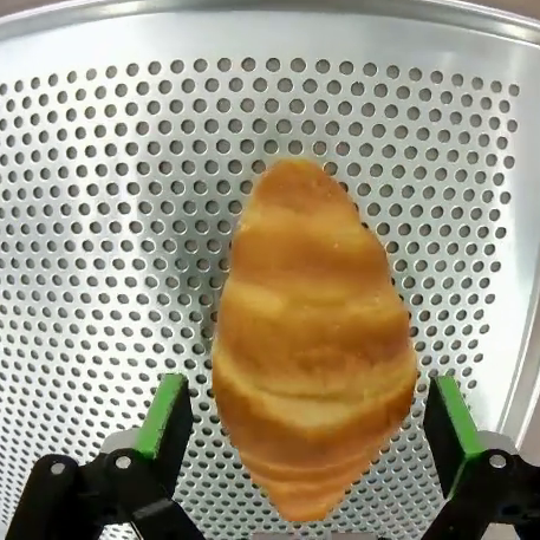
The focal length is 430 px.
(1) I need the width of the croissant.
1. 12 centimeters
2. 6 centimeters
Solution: 2
